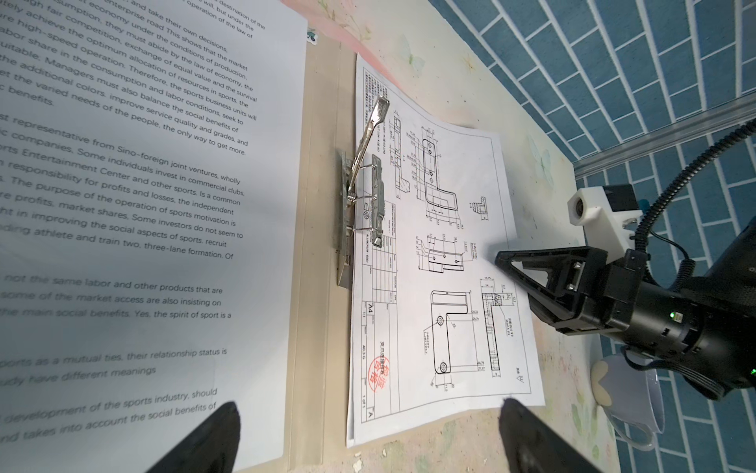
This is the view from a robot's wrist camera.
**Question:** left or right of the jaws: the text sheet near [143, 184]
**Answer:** Left.

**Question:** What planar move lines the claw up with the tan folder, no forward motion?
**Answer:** 3.4cm left, 0.7cm up.

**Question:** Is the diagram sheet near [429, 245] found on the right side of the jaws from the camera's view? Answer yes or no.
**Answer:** Yes.

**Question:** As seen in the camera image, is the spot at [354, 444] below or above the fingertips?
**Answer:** Below.

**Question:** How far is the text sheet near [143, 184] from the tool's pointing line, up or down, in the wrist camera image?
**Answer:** 5.8cm up.

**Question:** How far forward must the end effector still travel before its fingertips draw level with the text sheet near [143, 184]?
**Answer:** 7.8cm.

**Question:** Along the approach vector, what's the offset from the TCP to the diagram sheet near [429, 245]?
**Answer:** 18.6cm.

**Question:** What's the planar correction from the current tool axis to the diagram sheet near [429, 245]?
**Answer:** 6.6cm right, 2.6cm down.

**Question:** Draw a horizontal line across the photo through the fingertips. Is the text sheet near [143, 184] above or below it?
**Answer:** Above.

